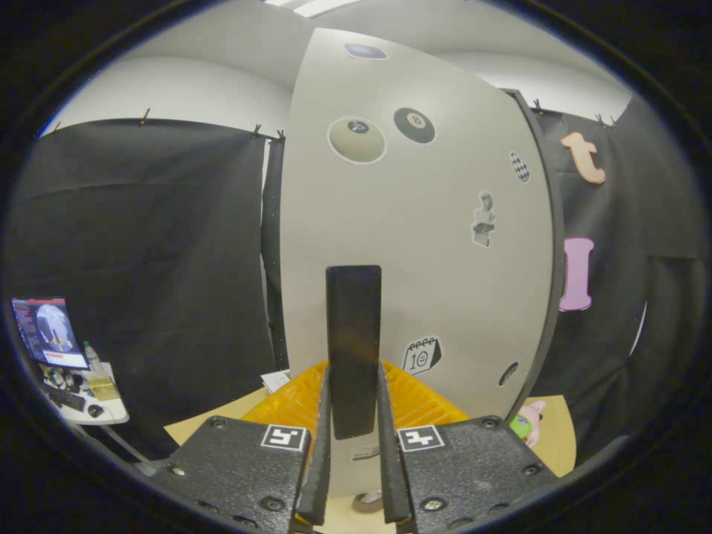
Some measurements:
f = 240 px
**I need to know which is nearer the camera, the dark upright handle @ (353, 348) or point (239, 360).
(A) the dark upright handle @ (353, 348)
(B) point (239, 360)**
(A) the dark upright handle @ (353, 348)

**I need to know which is nearer the camera, point (158, 270) or point (345, 302).
(A) point (158, 270)
(B) point (345, 302)**
(B) point (345, 302)

**I need to know which is nearer the camera, point (262, 324) or point (182, 278).
(A) point (182, 278)
(B) point (262, 324)**
(A) point (182, 278)

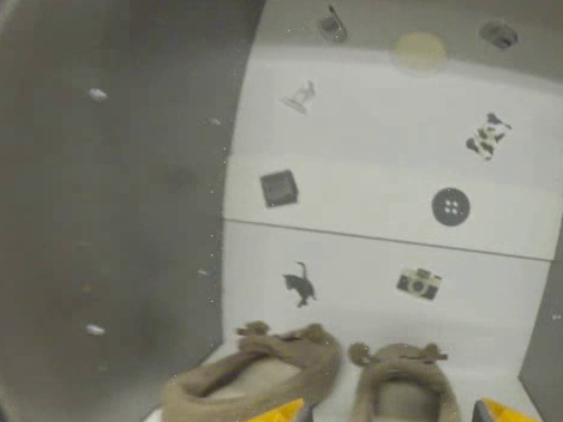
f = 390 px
**I need to know which is nearer the camera, the shoe cabinet @ (115, 180) or point (280, 227).
(A) point (280, 227)
(B) the shoe cabinet @ (115, 180)**
(B) the shoe cabinet @ (115, 180)

**I need to know which is nearer the camera, point (173, 319) or point (79, 355).
(A) point (79, 355)
(B) point (173, 319)**
(A) point (79, 355)

**I need to know which is nearer the camera, point (61, 231) or point (216, 170).
(A) point (61, 231)
(B) point (216, 170)**
(A) point (61, 231)

